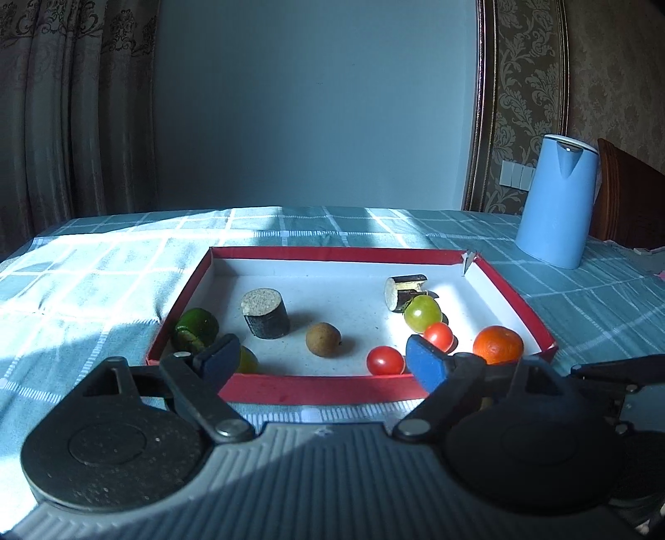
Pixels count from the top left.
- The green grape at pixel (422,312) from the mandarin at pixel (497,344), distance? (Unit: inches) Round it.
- 3 in.
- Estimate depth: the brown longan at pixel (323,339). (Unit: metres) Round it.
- 0.23 m.
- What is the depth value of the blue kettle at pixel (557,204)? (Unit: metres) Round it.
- 0.42 m.
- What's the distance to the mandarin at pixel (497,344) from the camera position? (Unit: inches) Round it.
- 8 in.
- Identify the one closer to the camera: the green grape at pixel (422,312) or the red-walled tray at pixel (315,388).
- The red-walled tray.
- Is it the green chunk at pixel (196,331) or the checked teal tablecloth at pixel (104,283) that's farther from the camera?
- The checked teal tablecloth.
